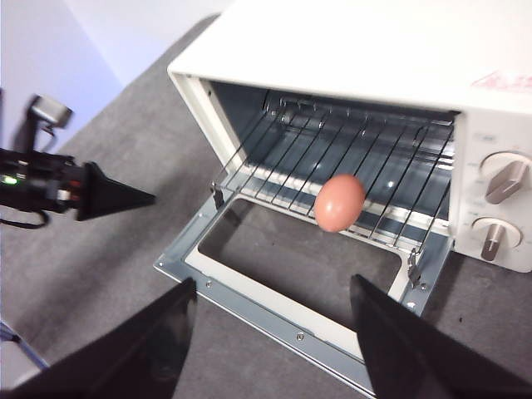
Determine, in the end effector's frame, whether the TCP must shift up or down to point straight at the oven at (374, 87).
Up.
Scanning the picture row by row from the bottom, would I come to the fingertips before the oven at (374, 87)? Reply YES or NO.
YES.
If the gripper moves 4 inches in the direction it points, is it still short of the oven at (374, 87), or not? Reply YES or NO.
YES.
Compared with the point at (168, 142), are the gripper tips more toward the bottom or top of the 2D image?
Bottom.
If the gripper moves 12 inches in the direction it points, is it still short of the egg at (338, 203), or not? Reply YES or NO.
NO.
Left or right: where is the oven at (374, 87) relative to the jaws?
right
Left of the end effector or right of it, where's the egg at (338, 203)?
right
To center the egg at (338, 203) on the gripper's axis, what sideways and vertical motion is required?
Right: 2.4 inches / down: 2.4 inches.
